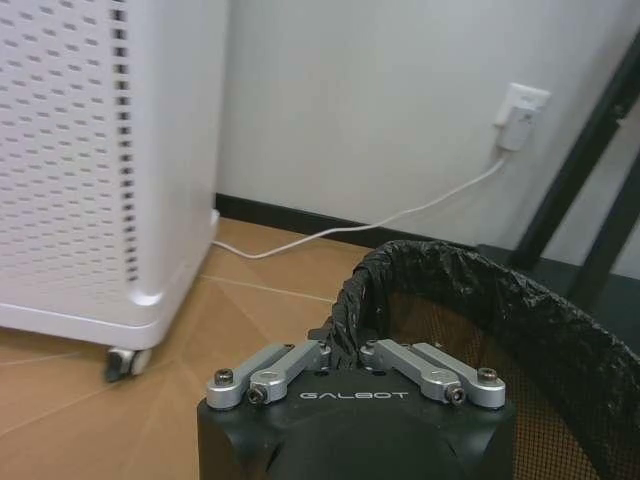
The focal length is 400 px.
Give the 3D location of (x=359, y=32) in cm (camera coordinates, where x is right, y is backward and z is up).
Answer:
(7.4, -73.9, 40.3)

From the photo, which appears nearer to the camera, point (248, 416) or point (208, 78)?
point (248, 416)

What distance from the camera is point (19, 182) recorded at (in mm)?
398

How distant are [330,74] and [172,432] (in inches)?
26.66

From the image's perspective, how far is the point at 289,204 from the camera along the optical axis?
3.084ft

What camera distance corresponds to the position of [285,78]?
2.591ft

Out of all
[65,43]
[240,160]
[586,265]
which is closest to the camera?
[65,43]

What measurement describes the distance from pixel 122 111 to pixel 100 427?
1.247 ft

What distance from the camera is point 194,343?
62.4cm

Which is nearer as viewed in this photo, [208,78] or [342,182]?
[208,78]

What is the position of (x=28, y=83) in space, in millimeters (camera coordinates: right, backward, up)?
(-258, -347, 144)

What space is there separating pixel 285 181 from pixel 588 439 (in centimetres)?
76.6

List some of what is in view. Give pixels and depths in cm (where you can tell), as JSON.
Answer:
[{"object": "socket", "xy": [525, 96], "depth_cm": 77.3}, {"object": "white cord", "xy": [434, 203]}, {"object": "bin", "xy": [500, 299]}]

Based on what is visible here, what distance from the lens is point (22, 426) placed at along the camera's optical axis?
0.47m

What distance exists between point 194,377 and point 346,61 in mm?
631

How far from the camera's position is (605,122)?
677mm

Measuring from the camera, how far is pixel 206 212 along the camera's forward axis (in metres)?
0.67

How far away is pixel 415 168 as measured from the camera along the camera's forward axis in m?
0.87
